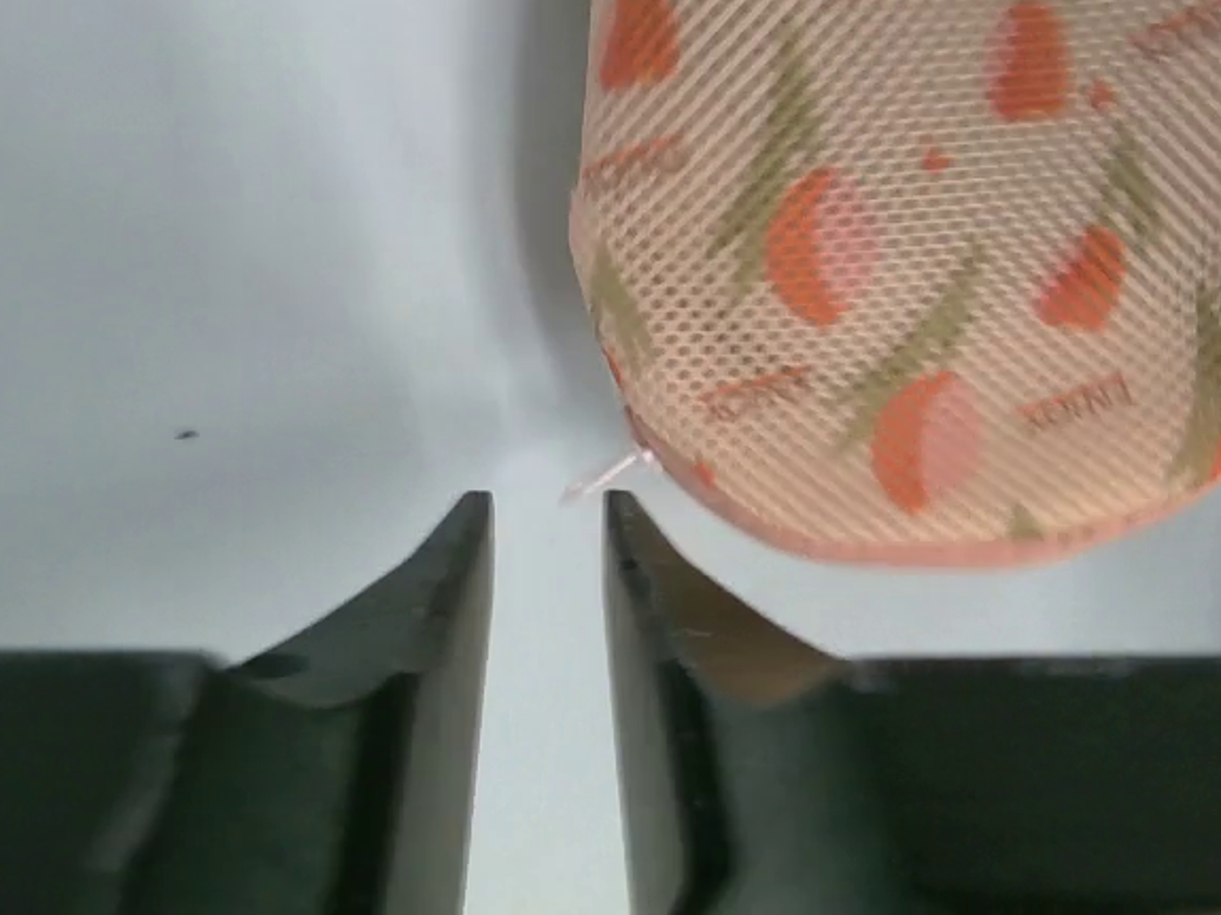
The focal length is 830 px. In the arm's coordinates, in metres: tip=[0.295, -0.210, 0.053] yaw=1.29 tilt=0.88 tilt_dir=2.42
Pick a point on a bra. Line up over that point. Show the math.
Bra: at (899, 198)
Where the gripper would land: (462, 478)
Offset right in the picture ~ 0.064 m
Offset up in the picture ~ 0.057 m
Picture right, in the arm's axes = (cos(yaw), sin(yaw)) = (cos(1.29), sin(1.29)) = (0.277, 0.961)
Picture up, in the arm's axes = (-sin(yaw), cos(yaw)) = (-0.961, 0.277)
Move = offset right * picture right + offset up * picture up = 0.064 * (0.277, 0.961) + 0.057 * (-0.961, 0.277) = (-0.037, 0.077) m
New position = tip + move = (0.295, -0.210) + (-0.037, 0.077) = (0.258, -0.133) m
Distance to move = sqrt((-0.037)**2 + 0.077**2) = 0.085 m
Lined up already (within 0.02 m)? 0.085 >= 0.02, so no
